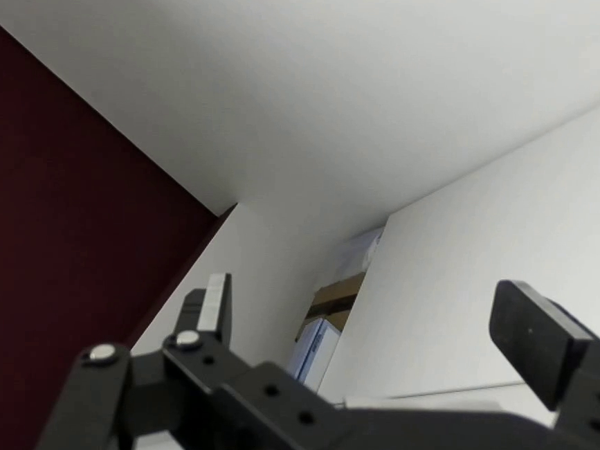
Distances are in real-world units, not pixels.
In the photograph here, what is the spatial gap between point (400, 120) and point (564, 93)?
0.330 m

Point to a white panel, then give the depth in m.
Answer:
(472, 271), 0.893 m

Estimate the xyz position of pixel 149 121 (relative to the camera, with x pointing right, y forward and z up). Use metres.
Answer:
(-0.483, 1.482, 0.333)

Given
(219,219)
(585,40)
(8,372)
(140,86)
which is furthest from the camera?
(219,219)

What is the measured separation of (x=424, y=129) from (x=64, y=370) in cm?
111.7

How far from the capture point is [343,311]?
3.800ft

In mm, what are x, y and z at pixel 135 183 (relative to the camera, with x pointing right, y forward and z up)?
(-555, 1546, 141)

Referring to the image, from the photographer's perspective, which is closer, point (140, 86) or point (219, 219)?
point (140, 86)

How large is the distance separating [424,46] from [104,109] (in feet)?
3.398

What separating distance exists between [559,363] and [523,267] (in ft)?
2.394

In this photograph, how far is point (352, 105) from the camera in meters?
1.192

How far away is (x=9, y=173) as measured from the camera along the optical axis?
1307mm

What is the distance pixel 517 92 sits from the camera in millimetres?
1039

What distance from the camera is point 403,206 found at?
1.349m

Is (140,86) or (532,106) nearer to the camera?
(532,106)

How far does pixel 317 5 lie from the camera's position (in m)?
1.055

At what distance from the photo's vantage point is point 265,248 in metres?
1.600

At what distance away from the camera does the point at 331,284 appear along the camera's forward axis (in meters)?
1.334
